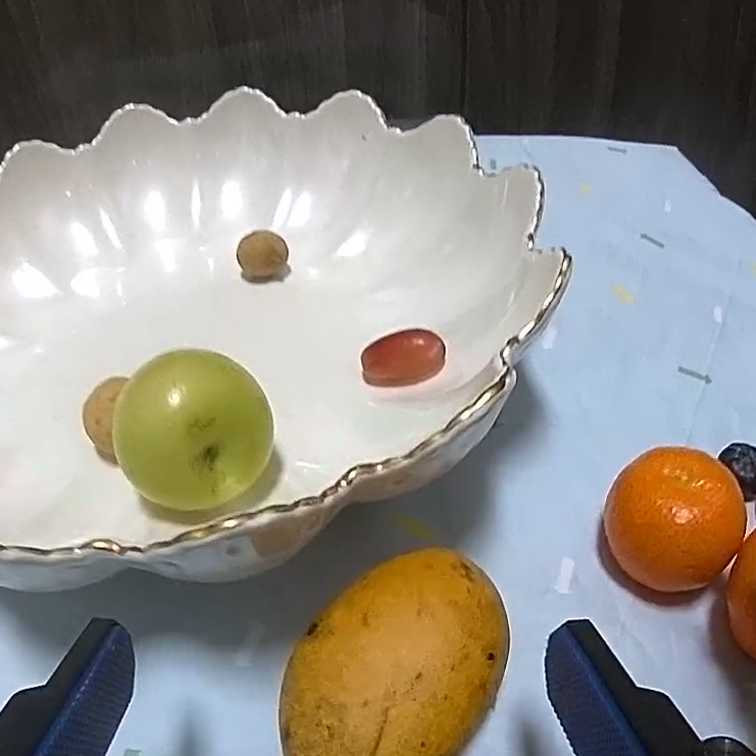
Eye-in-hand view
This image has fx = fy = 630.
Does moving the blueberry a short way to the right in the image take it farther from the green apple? Yes.
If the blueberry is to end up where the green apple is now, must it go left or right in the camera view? Left.
